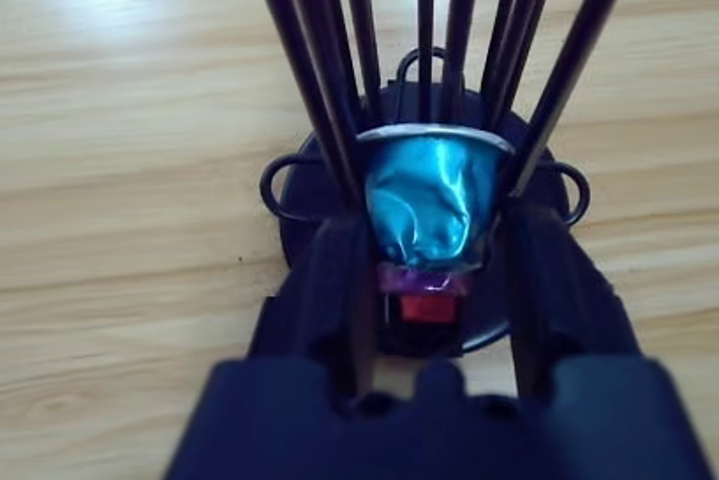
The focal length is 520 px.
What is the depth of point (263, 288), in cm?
19.6
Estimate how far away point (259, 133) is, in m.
0.21
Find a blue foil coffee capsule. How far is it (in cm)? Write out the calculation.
Location: (429, 172)
Edge pixels: (436, 126), (436, 270)
Size in the image = 270 - 126 = 144 px
Real size ~ 2.8 cm
Distance from the camera = focal length * real size / size in the image = 520 * 2.8 / 144 = 10.1 cm
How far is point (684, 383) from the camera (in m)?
0.19
